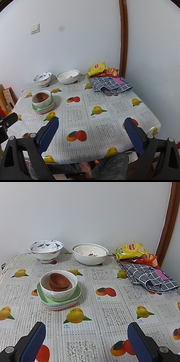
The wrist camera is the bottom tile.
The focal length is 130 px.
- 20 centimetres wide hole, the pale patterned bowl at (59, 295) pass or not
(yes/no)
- yes
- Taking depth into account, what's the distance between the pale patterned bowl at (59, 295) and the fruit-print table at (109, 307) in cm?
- 18.3 centimetres
